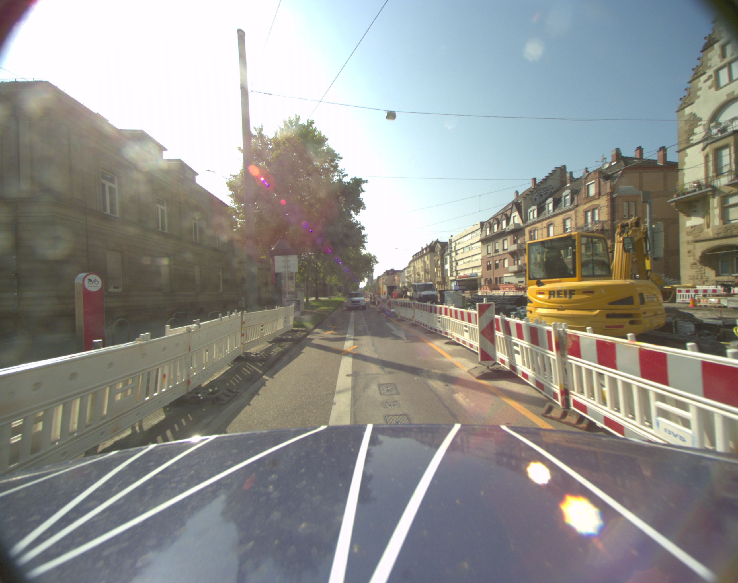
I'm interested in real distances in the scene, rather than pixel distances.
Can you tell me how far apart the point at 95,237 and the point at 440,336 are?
625 inches

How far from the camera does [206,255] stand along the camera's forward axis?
20.9 meters

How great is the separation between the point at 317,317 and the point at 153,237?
35.4ft

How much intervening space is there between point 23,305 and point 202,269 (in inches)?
414

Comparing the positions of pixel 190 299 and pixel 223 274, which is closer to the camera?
pixel 190 299

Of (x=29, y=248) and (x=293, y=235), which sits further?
(x=293, y=235)

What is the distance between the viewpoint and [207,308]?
2086cm

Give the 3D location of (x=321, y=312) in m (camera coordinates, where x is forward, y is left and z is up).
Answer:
(21.04, 3.97, -1.51)

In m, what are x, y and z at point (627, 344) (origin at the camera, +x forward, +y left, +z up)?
(4.20, -4.17, -0.82)

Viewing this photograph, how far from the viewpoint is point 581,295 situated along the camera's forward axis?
14.9ft

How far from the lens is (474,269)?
6171cm

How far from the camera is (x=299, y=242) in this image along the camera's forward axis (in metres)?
23.7

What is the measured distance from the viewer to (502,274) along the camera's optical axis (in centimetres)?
4970

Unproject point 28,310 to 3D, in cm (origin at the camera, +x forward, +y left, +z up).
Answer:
(1032, 1364, -63)

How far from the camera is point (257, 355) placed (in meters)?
7.00

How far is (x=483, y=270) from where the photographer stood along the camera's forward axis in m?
57.0

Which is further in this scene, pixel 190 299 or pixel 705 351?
pixel 190 299

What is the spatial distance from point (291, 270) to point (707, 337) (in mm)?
12753

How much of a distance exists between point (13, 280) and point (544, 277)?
1827cm

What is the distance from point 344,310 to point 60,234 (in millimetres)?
17761

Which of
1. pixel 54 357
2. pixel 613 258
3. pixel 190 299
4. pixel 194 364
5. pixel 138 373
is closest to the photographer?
pixel 138 373

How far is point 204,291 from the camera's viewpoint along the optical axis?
67.6ft

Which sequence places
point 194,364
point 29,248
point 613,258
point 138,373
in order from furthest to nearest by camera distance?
point 29,248 > point 613,258 > point 194,364 > point 138,373
